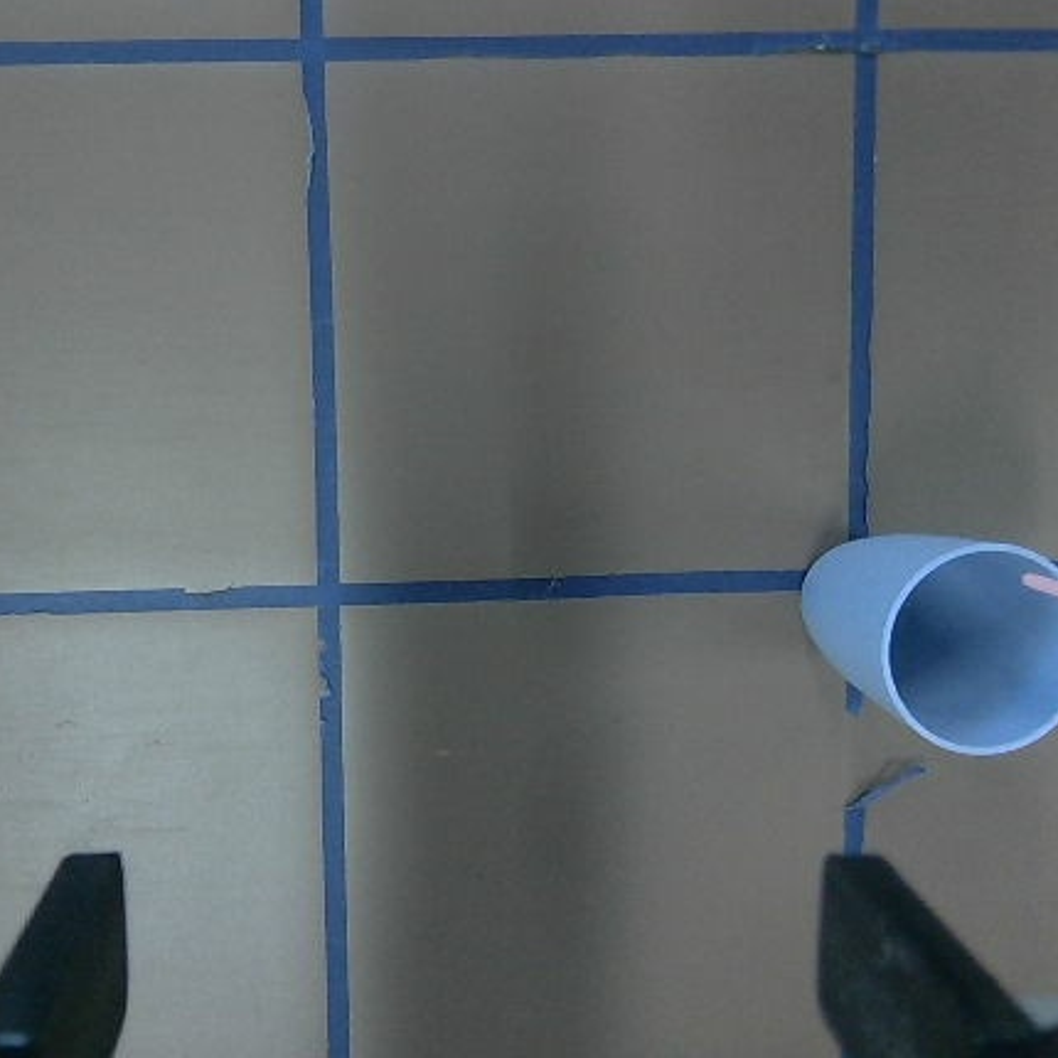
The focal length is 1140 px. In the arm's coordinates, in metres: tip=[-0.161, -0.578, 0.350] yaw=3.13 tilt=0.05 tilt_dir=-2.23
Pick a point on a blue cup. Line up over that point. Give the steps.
Blue cup: at (928, 626)
Where the gripper would land: (381, 547)
Gap right in the picture: about 0.245 m
Gap up in the picture: about -0.038 m
Picture right, in the arm's axes = (cos(yaw), sin(yaw)) = (cos(3.13), sin(3.13)) = (-1.000, 0.012)
Picture up, in the arm's axes = (-sin(yaw), cos(yaw)) = (-0.012, -1.000)
Move = gap right * picture right + gap up * picture up = 0.245 * (-1.000, 0.012) + (-0.038) * (-0.012, -1.000) = (-0.245, 0.041) m
Target = tip + move = (-0.161, -0.578) + (-0.245, 0.041) = (-0.406, -0.537) m
Length of the move = sqrt((-0.245)^2 + 0.041^2) = 0.248 m
Lined up to begin with (within 0.02 m)? 0.248 >= 0.02, so no
